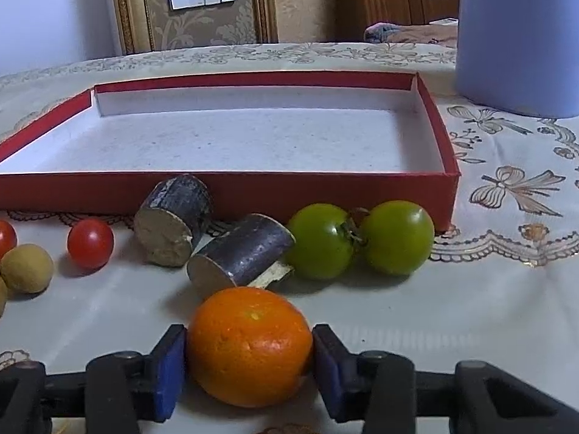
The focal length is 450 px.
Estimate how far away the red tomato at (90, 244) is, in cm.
23.8
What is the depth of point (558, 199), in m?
0.234
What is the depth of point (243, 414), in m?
0.145
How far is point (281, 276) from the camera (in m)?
0.200
